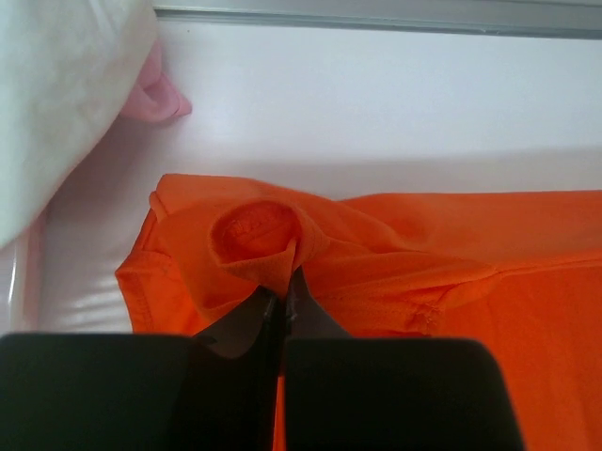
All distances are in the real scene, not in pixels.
- Report the point-to-point distance between the point at (362, 60) and the point at (52, 175).
- 22.6 cm
- Which has the larger depth value, the point at (388, 204) or the point at (52, 175)?
- The point at (388, 204)
- How far away from the viewer does the point at (7, 267) sit?
- 20.2 cm
- Check whether the distance from the camera to the point at (362, 60) is below 52 cm. Write 1 for yes and 0 for no.
- 1
- The point at (528, 173) to the point at (310, 29), how far?
- 21.0 cm
- Distance of the point at (95, 194) from the lens?
- 24.4 cm
- What distance is the point at (528, 173) from the camera at?
- 30.3 cm
- Find the depth of the point at (310, 29).
- 27.6 cm
